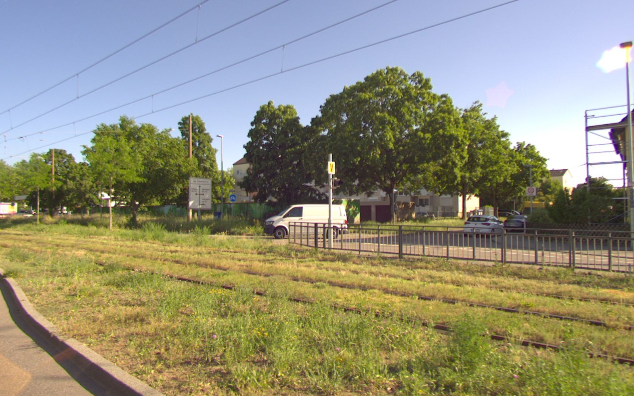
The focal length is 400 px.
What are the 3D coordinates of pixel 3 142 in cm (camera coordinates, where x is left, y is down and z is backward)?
(2394, -410, -2975)

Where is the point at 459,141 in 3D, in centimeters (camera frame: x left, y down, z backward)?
(-994, -385, -2860)

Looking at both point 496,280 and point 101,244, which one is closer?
point 496,280

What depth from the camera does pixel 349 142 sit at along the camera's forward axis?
29.1 metres

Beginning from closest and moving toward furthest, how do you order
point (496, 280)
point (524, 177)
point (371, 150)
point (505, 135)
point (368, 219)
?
point (496, 280) < point (371, 150) < point (505, 135) < point (368, 219) < point (524, 177)

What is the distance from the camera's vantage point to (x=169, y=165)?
37.5m

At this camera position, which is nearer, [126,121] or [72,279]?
[72,279]

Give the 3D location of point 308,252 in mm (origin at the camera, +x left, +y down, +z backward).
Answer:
(351, 2134, -16232)

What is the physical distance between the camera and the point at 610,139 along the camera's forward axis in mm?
25657

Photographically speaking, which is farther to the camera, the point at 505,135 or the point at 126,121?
the point at 505,135

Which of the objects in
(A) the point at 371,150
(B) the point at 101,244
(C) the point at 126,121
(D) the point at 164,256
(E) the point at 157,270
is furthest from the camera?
(C) the point at 126,121

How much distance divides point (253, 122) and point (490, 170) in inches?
1040

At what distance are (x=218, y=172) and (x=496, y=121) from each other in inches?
1319

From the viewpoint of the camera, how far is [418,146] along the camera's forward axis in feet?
94.1

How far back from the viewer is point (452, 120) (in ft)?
97.9

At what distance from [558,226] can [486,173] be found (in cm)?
2424

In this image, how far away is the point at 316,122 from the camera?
119ft

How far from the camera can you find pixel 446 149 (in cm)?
2894

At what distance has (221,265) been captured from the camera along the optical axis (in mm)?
11964

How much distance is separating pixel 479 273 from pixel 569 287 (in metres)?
1.98

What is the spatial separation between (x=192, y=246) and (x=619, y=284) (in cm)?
1569

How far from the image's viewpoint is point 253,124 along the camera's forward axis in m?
35.1

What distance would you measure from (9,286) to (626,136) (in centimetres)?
3099
